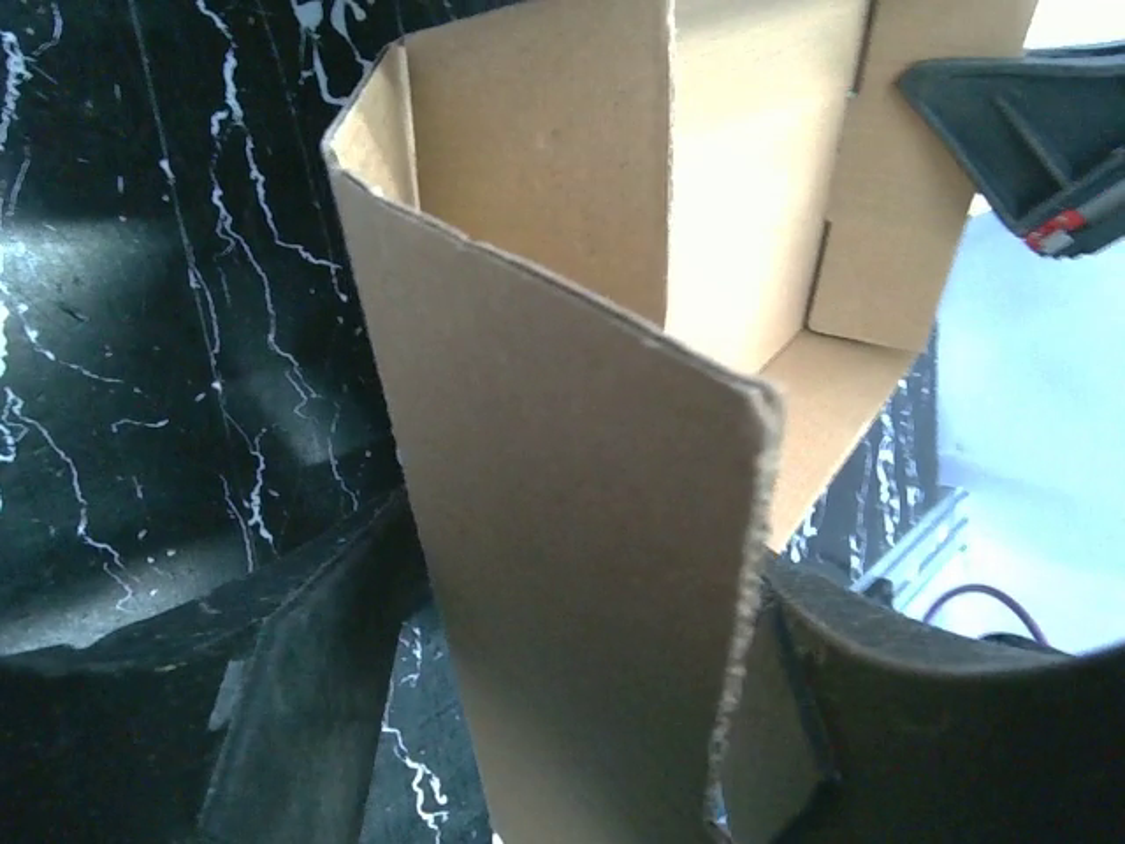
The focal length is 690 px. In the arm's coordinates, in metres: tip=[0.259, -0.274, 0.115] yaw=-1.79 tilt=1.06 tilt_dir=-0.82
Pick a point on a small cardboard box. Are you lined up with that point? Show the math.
Small cardboard box: at (580, 324)
Spot straight below the gripper: (323, 470)
Error right in the image ~ -0.052 m (measured in the arm's xy plane; from this camera angle, the point appears right of the landing spot)
Error up in the image ~ 0.035 m
Image right, in the arm's axes = (cos(yaw), sin(yaw)) = (cos(-1.79), sin(-1.79)) = (-0.217, -0.976)
Image up, in the arm's axes = (-sin(yaw), cos(yaw)) = (0.976, -0.217)
Move = error right * image right + error up * image up = -0.052 * (-0.217, -0.976) + 0.035 * (0.976, -0.217) = (0.045, 0.043) m
New position = tip + move = (0.259, -0.274) + (0.045, 0.043) = (0.304, -0.231) m
Distance to move = sqrt(0.045**2 + 0.043**2) = 0.062 m
Lined up (within 0.02 m)? 0.062 >= 0.02, so no
